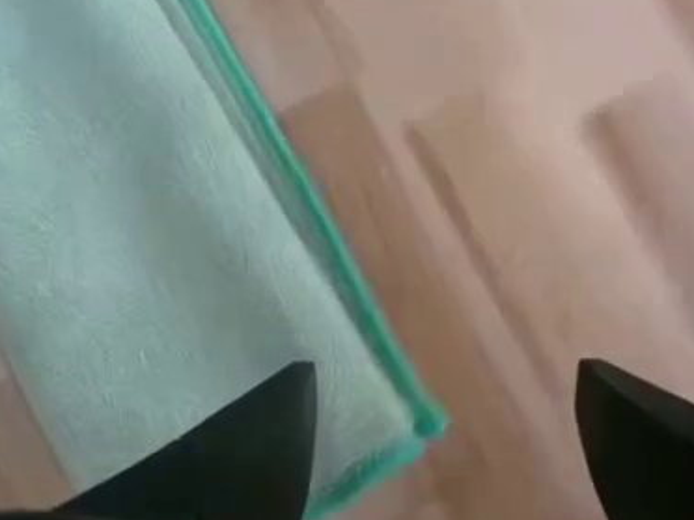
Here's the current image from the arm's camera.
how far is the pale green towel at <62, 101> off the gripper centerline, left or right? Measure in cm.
11.0 centimetres left.
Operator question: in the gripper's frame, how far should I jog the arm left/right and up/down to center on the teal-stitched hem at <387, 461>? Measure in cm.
1.3 centimetres left, then 5.2 centimetres down.
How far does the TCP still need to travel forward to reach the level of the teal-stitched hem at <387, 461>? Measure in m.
0.048 metres.
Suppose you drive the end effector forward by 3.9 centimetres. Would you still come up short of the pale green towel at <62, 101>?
Yes.
